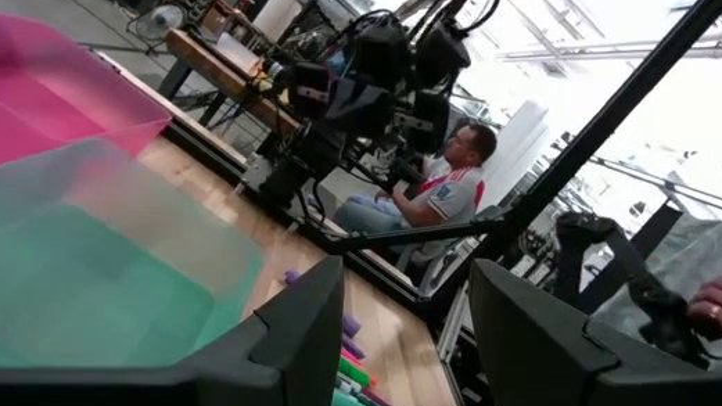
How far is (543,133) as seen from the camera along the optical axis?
4119 millimetres

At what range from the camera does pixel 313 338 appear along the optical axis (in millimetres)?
70

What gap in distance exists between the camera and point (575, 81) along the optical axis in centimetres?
465.8

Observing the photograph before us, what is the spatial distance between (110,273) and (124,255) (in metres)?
0.035

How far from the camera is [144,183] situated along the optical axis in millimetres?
426

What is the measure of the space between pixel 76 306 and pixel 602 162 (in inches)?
195.42

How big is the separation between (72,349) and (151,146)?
415 mm

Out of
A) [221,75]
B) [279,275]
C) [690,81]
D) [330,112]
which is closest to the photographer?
[330,112]

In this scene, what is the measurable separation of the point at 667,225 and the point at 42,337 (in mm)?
2957

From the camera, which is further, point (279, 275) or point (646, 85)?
point (646, 85)

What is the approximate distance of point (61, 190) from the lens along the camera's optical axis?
40.0 cm

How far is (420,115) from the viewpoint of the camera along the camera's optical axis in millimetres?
485

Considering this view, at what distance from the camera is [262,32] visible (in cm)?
303.5

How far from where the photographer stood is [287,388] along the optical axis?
0.056 metres

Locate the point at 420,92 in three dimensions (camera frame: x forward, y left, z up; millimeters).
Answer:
(481, -64, 119)

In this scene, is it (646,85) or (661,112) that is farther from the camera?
(661,112)

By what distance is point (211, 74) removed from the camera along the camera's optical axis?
5.611 ft

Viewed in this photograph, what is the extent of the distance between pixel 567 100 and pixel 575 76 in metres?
0.268

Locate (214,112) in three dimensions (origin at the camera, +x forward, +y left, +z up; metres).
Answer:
(1.942, 0.627, 0.386)

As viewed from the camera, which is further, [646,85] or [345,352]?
[646,85]

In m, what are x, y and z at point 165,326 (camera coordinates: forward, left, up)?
(0.371, 0.160, -0.101)

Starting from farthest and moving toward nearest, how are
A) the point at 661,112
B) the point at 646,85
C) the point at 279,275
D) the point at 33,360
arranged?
1. the point at 661,112
2. the point at 646,85
3. the point at 279,275
4. the point at 33,360

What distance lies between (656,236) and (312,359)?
2981 millimetres
